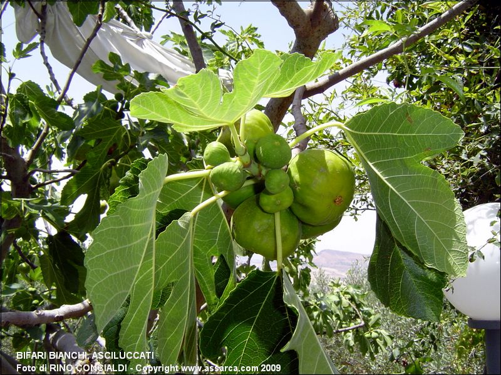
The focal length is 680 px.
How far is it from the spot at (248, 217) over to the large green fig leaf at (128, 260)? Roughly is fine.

Roughly 10 centimetres in a straight line.

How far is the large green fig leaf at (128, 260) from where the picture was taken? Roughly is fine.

It's 46 centimetres away.

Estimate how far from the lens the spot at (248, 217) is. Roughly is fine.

I'd estimate 51 centimetres.

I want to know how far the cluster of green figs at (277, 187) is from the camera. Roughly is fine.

It's 48 centimetres away.

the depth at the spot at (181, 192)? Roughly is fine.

The depth is 55 centimetres.

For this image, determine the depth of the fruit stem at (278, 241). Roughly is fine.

Estimated at 50 centimetres.

